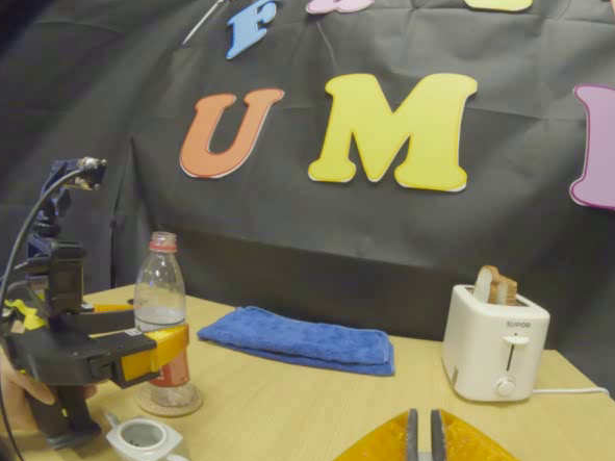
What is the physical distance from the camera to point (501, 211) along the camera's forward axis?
56.3 cm

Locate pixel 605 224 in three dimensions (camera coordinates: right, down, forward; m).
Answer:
(0.529, -0.041, 0.456)

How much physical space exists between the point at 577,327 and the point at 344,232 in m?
0.533

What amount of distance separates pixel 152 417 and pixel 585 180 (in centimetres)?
80.5

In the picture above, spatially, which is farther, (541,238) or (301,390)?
(541,238)

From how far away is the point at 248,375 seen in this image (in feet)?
1.617

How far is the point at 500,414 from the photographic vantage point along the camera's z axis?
33.5 cm

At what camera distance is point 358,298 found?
71.6 cm

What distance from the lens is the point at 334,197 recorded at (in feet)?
2.436

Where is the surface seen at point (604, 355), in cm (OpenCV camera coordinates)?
(56.3, 26.1, 43.6)

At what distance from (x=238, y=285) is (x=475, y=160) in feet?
2.107

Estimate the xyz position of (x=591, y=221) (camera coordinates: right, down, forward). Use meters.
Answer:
(0.506, -0.045, 0.472)

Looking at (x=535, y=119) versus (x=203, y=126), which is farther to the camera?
(x=203, y=126)

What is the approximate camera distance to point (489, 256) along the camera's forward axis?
1.902 ft

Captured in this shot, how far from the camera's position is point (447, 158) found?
62.1 cm

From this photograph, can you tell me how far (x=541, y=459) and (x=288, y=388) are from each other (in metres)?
0.359

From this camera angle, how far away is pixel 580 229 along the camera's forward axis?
486 mm

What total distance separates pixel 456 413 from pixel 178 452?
13.75 inches

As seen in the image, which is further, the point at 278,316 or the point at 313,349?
the point at 278,316

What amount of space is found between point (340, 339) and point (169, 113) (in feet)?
3.094

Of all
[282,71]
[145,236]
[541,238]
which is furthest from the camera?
[145,236]

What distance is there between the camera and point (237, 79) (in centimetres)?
91.6

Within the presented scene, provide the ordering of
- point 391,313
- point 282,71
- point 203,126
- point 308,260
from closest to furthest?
point 391,313
point 308,260
point 282,71
point 203,126
